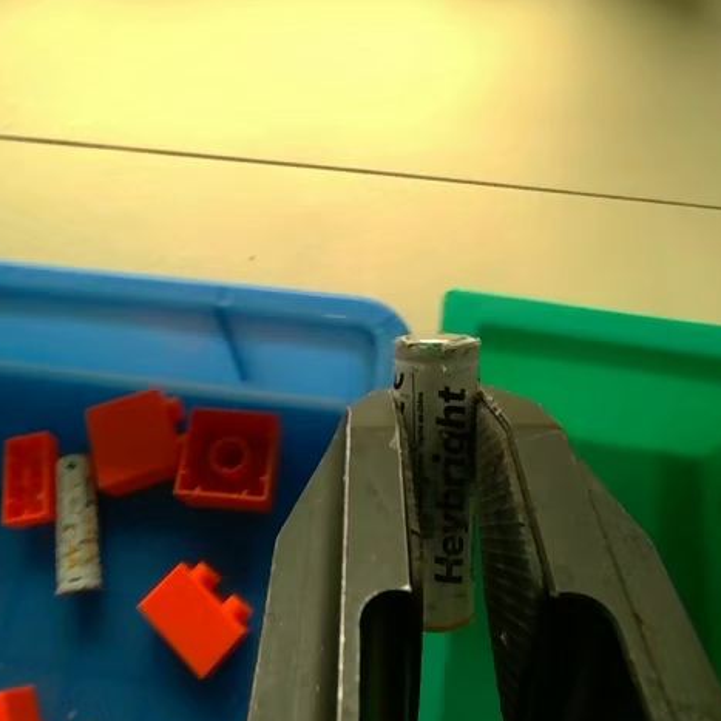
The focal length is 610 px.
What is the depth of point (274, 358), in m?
0.20
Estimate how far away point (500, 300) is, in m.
0.17
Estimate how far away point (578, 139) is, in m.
0.29
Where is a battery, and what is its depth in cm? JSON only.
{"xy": [437, 476], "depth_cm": 9.5}
